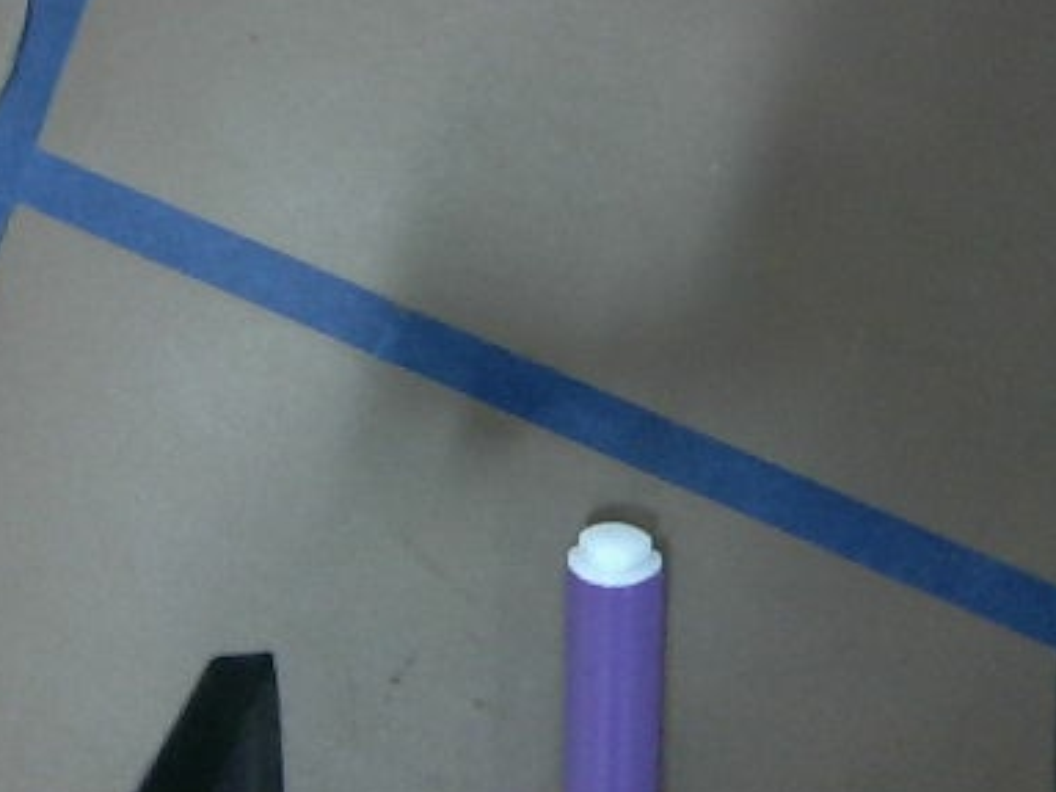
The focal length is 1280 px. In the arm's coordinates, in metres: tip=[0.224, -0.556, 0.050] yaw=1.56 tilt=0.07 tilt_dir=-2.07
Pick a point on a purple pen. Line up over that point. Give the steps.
Purple pen: at (613, 564)
Going straight down, the gripper lands at: (659, 552)
Error right in the image ≈ -0.007 m
Error up in the image ≈ -0.001 m
Image right, in the arm's axes = (cos(yaw), sin(yaw)) = (cos(1.56), sin(1.56)) = (0.011, 1.000)
Image up, in the arm's axes = (-sin(yaw), cos(yaw)) = (-1.000, 0.011)
Move = error right × image right + error up × image up = -0.007 × (0.011, 1.000) + (-0.001) × (-1.000, 0.011) = (0.001, -0.007) m
New position = tip + move = (0.224, -0.556) + (0.001, -0.007) = (0.225, -0.563) m
Length of the move = √(0.001² + (-0.007)²) = 0.007 m
Lined up already (within 0.02 m)? 0.007 < 0.02, so yes
